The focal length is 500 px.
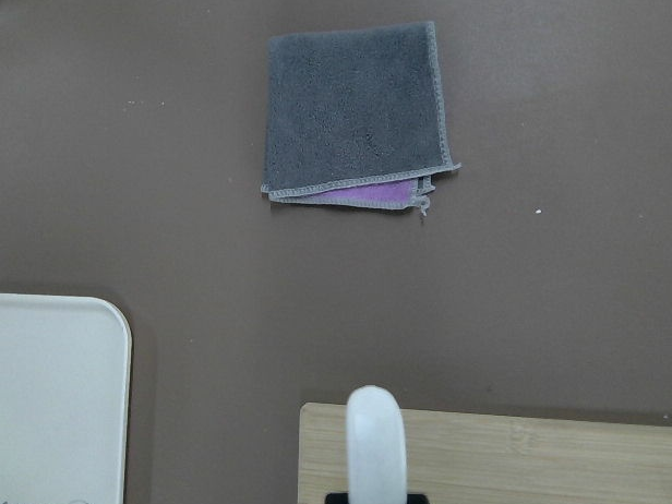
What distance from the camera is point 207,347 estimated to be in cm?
37.8

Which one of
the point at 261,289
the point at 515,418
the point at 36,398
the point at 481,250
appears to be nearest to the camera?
the point at 515,418

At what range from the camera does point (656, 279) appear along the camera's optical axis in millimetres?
320

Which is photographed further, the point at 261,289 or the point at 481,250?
the point at 261,289

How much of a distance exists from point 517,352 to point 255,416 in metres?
0.189

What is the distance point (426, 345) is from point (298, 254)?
11.1 cm

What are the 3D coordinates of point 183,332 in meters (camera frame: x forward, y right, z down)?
(0.382, -0.115, 0.061)

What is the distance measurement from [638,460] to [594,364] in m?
0.059

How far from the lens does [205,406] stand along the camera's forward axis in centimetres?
37.6

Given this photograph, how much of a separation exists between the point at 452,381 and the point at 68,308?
0.301 meters

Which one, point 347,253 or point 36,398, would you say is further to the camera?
point 36,398

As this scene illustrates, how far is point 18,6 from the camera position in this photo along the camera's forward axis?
43.0 centimetres

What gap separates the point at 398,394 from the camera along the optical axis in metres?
0.348

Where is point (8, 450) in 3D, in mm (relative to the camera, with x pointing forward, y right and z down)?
(405, -265, 160)

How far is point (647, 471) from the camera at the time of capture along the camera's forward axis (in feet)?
0.987

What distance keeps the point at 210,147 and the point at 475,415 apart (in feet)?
0.884

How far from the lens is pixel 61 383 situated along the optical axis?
0.399 metres

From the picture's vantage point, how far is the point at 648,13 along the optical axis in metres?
0.330

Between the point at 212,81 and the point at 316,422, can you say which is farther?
the point at 212,81

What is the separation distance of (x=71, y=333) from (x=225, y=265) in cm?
13.9

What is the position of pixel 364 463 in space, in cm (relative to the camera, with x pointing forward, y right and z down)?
(15.4, 0.9, 6.4)

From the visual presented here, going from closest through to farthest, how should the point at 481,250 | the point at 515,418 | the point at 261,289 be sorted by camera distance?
the point at 515,418
the point at 481,250
the point at 261,289

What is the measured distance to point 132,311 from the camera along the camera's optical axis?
392 mm
